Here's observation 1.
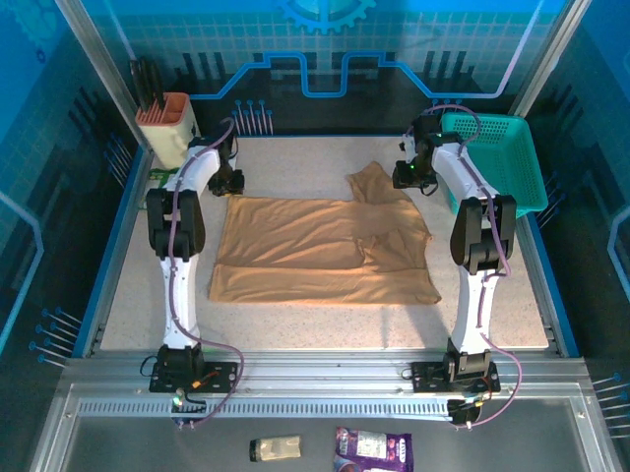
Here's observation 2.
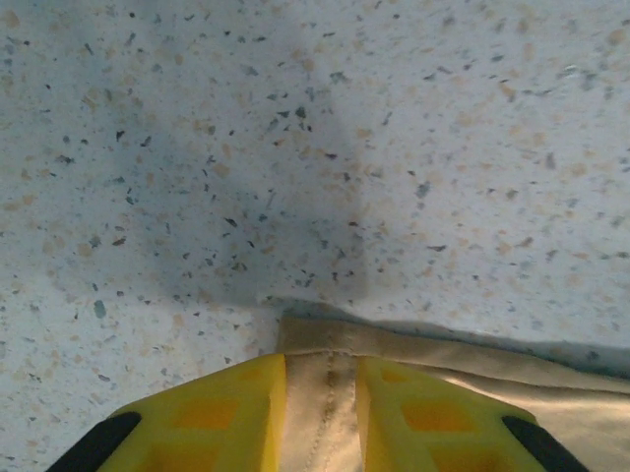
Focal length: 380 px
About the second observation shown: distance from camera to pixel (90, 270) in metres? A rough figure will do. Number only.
0.11

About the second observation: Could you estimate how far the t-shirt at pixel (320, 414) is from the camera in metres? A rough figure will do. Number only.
0.11

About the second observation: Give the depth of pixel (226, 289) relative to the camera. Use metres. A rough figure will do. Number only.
0.11

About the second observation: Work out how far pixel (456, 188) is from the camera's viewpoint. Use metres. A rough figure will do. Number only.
0.10

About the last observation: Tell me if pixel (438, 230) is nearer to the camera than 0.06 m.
no

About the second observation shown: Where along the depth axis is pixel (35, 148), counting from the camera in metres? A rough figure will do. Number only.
0.10

